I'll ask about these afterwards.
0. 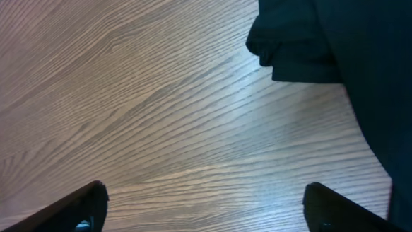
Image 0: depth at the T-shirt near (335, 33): 0.196 m.
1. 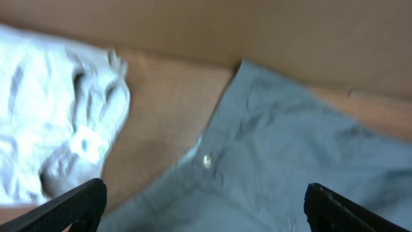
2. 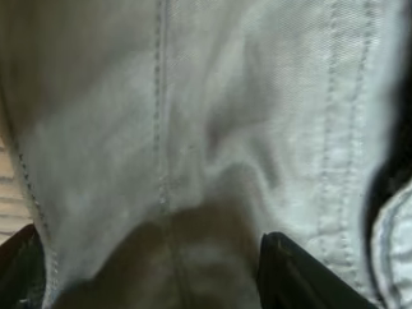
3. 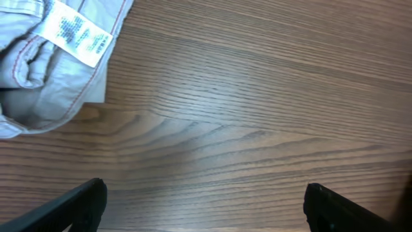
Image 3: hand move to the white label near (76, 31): Left 0.115 m, then up 0.059 m, then forward 0.126 m.
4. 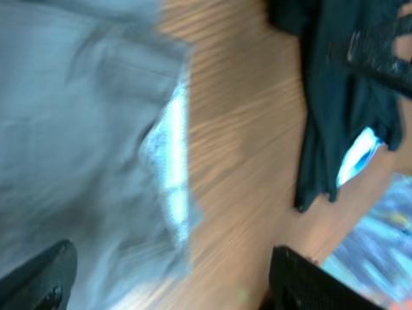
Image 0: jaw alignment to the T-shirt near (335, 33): Right 0.112 m, then up 0.050 m.
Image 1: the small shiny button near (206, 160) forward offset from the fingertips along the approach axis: 0.228 m.
